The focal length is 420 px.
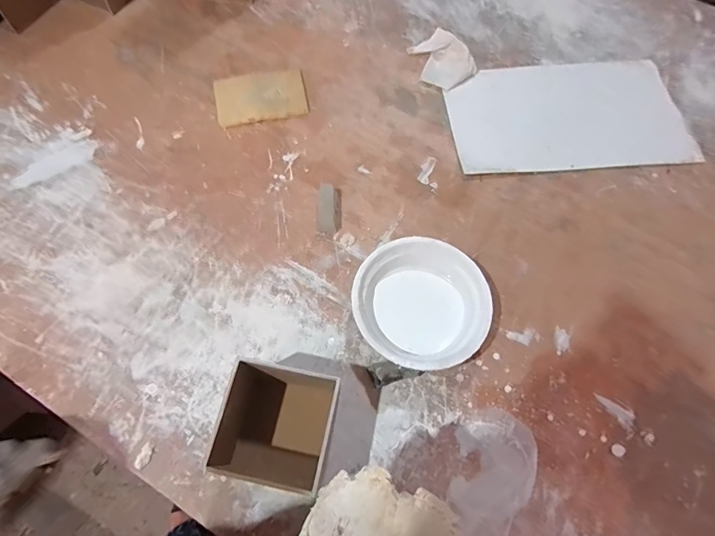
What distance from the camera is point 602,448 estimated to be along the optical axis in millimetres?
519

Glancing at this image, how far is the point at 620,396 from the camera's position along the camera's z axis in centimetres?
54.1

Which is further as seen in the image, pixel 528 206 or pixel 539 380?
pixel 528 206

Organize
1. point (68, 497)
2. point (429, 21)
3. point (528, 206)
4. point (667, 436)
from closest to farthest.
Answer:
point (667, 436) → point (528, 206) → point (429, 21) → point (68, 497)

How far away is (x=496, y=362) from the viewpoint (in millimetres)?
558

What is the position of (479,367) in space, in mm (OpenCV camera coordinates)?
(161, 131, 553)

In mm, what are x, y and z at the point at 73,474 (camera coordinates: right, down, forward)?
(-735, 536, 1088)

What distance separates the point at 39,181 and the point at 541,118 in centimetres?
81.4

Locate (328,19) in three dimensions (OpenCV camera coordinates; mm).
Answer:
(-56, -474, 801)

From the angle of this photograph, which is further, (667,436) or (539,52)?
(539,52)

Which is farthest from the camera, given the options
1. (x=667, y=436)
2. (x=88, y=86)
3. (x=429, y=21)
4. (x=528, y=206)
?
(x=429, y=21)

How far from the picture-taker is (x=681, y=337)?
0.581m

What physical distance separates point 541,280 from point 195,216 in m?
0.513

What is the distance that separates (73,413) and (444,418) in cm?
45.1

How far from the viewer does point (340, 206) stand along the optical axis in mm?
634

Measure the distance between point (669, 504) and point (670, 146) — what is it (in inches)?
22.09

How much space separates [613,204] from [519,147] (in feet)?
0.563

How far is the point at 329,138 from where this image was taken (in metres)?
0.695

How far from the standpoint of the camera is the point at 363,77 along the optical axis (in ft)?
2.480

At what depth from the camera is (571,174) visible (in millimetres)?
684

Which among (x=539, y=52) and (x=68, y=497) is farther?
(x=68, y=497)

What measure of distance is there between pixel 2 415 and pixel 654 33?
5.596 ft

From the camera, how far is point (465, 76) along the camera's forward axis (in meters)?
0.753
